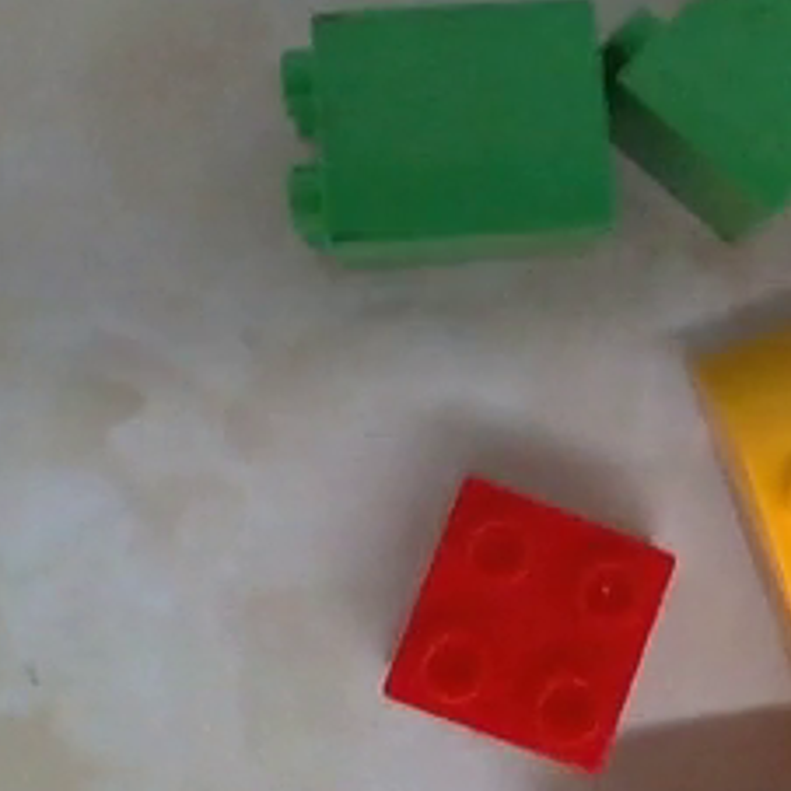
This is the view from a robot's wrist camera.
Q: The shorter red block at x=537, y=600 would fall on which page of a book spread, left or right, if the image is printed as-is?
A: Right
Q: If the photo were a map with north at the top, would the green block at x=460, y=127 be north of the shorter red block at x=537, y=600?
A: Yes
